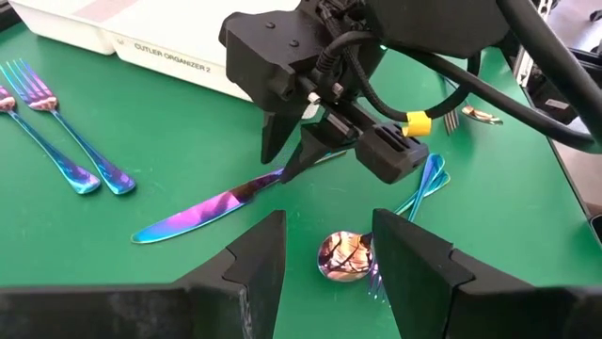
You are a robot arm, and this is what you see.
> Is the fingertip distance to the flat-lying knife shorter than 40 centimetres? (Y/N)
Y.
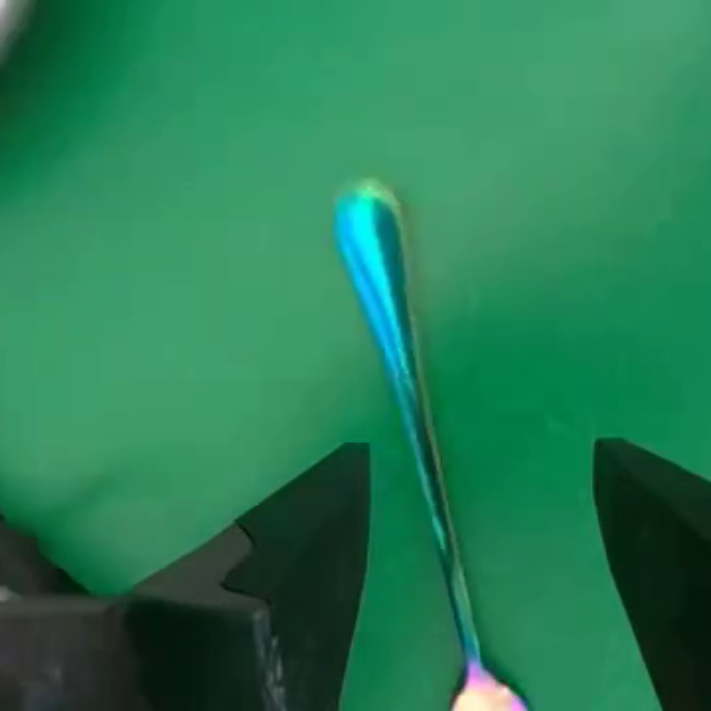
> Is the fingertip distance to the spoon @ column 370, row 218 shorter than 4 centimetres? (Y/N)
N.
